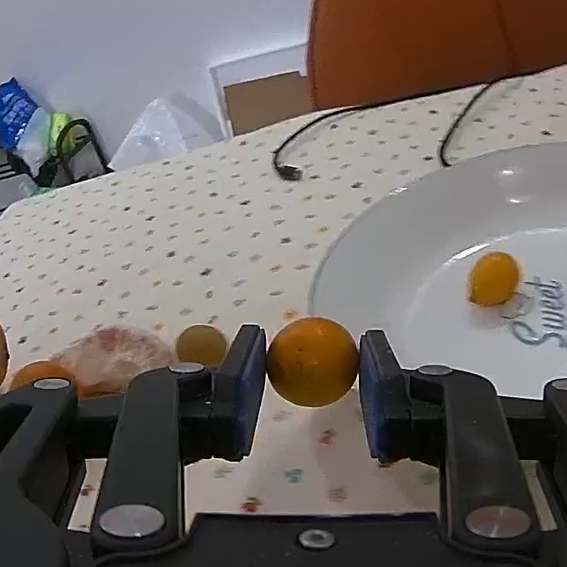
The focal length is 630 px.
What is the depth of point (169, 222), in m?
0.481
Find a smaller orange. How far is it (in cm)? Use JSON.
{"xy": [312, 361], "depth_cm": 12.4}
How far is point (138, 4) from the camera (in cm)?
174.5
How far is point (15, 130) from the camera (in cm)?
178.0
